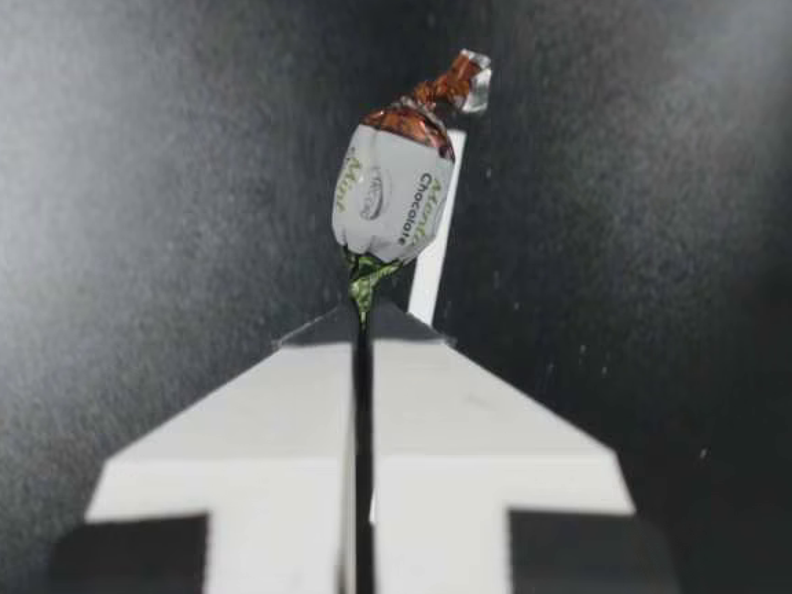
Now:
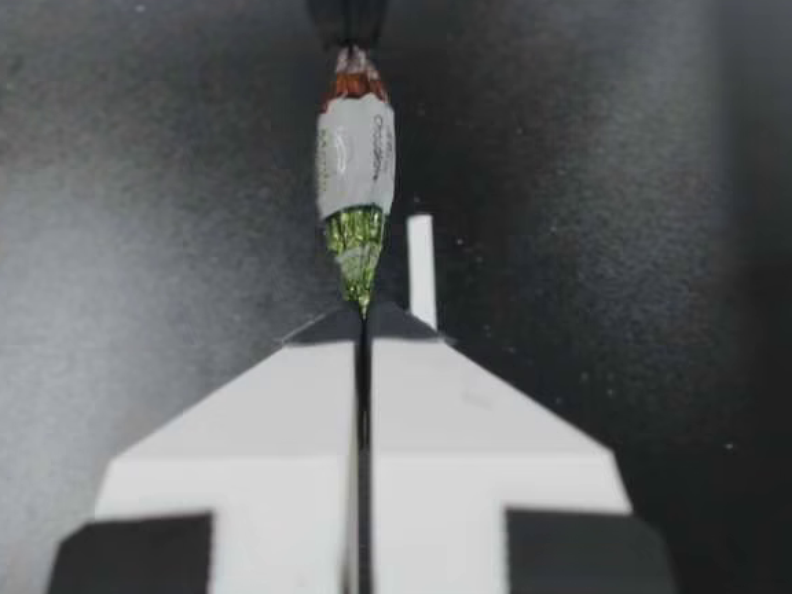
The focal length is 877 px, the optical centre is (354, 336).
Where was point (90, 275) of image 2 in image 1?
[77, 117]
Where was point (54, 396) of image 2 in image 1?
[17, 247]
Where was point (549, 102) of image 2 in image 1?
[626, 41]
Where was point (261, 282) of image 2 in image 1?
[270, 171]
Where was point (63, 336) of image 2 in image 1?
[37, 181]
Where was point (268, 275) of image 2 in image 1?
[279, 165]
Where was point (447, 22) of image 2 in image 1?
out of view
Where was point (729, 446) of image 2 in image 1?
[704, 451]
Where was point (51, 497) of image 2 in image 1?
out of view
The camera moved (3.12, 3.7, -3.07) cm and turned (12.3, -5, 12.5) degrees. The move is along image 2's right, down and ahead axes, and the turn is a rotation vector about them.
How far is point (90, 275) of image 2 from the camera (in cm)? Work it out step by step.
Same point in image 1: (77, 117)
Lens distortion: small
With the camera's turn undone = (77, 117) rotated by (-12.3, 5, -12.5) degrees = (145, 365)
Parallax in y = 365 - 275 = 90 px
Pixels from centre = 365 - 336 = 29 px
Depth = (focal length * move down - pixels from centre * move ahead) / parallax = (877 * 3.7 - 29 * (-3.07)) / 90 = (3244.9 - (-89.03)) / 90 = 3333.93 / 90 = 37.0 cm
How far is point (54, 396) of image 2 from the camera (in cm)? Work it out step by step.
Same point in image 1: (17, 247)
Lens distortion: small
With the camera's turn undone = (17, 247) rotated by (-12.3, 5, -12.5) degrees = (108, 500)
Parallax in y = 500 - 396 = 104 px
Pixels from centre = 500 - 336 = 164 px
Depth = (focal length * move down - pixels from centre * move ahead) / parallax = (877 * 3.7 - 164 * (-3.07)) / 104 = (3244.9 - (-503.48)) / 104 = 3748.38 / 104 = 36.0 cm
